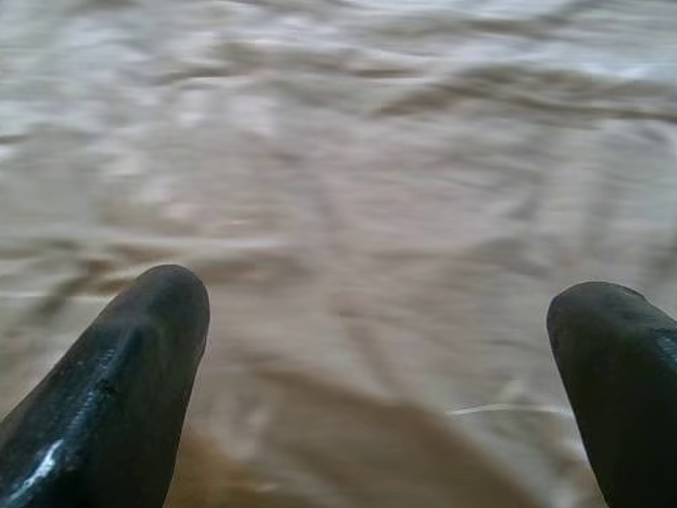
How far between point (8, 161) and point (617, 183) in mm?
389

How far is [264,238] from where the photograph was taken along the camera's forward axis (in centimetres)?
31.9

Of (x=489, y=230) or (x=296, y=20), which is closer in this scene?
(x=489, y=230)

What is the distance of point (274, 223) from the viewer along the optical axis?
324 mm

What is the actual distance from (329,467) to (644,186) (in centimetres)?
26.4

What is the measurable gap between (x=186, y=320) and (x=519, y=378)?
24.2 cm

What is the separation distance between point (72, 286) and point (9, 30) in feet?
0.677

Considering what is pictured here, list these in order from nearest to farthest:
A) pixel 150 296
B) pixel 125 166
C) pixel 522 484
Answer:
pixel 150 296 → pixel 522 484 → pixel 125 166

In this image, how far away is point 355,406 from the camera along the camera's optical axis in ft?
0.928

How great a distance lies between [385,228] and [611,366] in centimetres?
24.7

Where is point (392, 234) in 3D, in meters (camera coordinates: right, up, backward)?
(0.032, 0.011, -0.322)

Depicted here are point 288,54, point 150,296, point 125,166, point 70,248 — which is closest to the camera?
point 150,296

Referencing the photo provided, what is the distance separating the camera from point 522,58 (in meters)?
0.382

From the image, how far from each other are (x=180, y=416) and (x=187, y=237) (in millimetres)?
243

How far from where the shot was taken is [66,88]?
0.361 meters

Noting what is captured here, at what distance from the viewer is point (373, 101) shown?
1.194 ft

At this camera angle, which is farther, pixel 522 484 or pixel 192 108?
pixel 192 108

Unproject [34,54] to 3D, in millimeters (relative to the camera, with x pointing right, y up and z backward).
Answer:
(-211, 138, -372)

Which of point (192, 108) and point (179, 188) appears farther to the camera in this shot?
point (192, 108)

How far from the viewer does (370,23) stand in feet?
1.295

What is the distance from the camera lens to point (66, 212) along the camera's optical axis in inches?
12.75

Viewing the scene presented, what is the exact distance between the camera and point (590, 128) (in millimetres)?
358

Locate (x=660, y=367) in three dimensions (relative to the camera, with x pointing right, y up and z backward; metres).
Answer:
(0.042, -0.015, -0.068)
